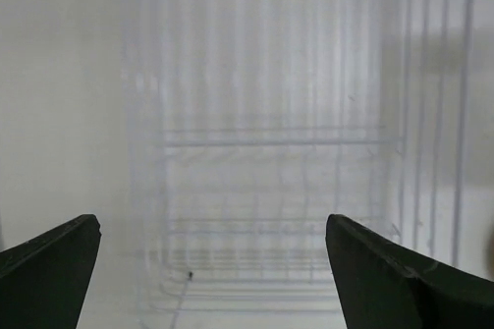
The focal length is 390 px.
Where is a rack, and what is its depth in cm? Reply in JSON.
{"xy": [295, 89], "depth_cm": 45.5}
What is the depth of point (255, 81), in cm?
45.6
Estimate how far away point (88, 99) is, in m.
0.469
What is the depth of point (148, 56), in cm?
45.9
